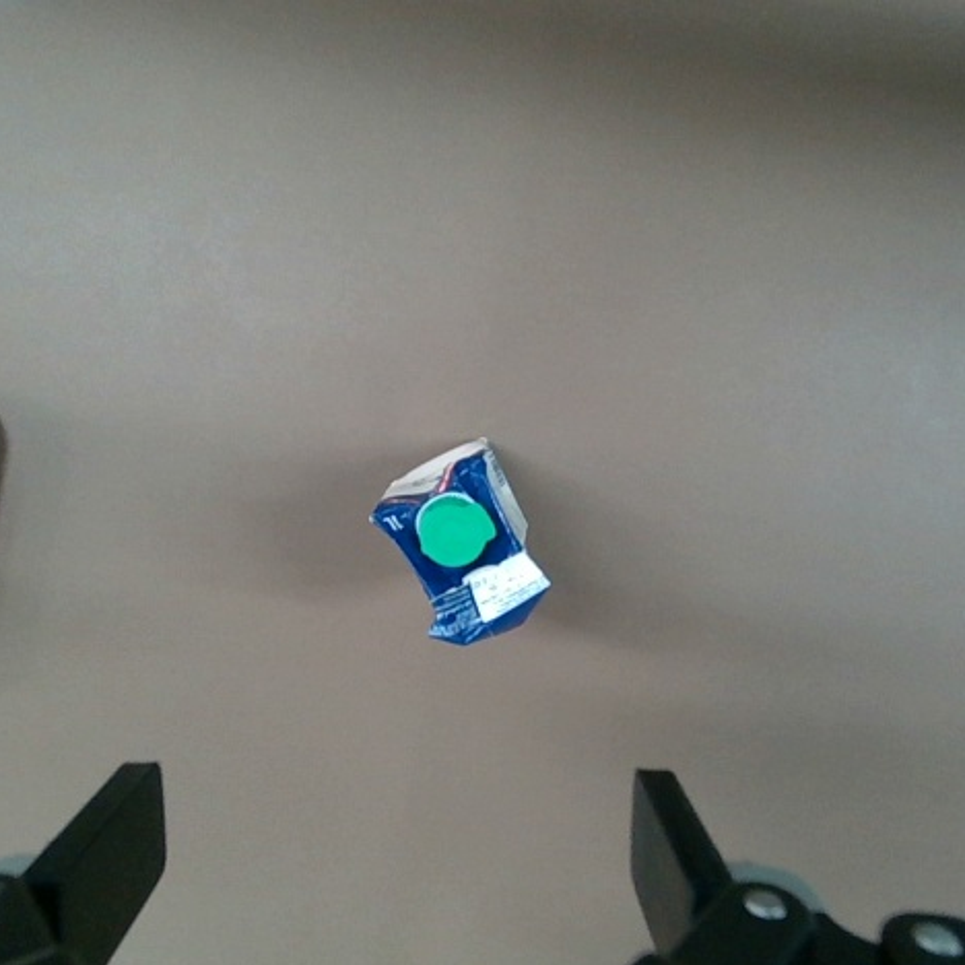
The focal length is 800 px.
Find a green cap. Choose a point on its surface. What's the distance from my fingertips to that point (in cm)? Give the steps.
Where the fingertips would meet: at (406, 788), depth ≈ 16.4 cm
Green cap: at (456, 530), depth ≈ 37.4 cm
Forward = object depth − fingertip depth = 37.4 − 16.4 = 21.0 cm
Right of the fingertips ≈ 1.0 cm
Down from the fingertips ≈ -4.4 cm
Distance = √(forward² + right² + down²) = √(21.0² + 1.0² + (-4.4)²) = 21.5 cm
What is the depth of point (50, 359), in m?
0.567
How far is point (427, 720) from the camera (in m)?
0.585
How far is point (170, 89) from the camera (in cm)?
54.2
